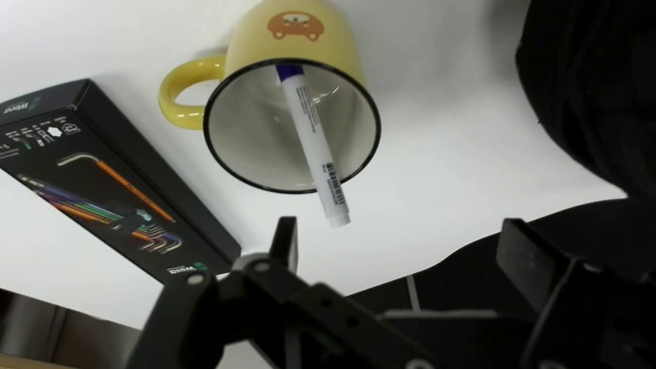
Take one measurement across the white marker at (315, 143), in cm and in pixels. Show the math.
Physical size ≈ 1.5 cm
Opposite edges: (302, 148), (326, 140)
Apparent size = √((326 − 302)² + (148 − 140)²) = 25 px
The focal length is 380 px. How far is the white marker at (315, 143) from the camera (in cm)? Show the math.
Distance = focal length × physical size ÷ apparent size = 380 × 1.5 ÷ 25 = 22.8 cm
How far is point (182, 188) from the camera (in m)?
0.35
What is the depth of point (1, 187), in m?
0.35
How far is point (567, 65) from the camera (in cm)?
19.5
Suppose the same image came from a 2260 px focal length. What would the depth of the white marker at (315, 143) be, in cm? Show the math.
Distance = focal length × physical size ÷ apparent size = 2260 × 1.5 ÷ 25 = 135.6 cm
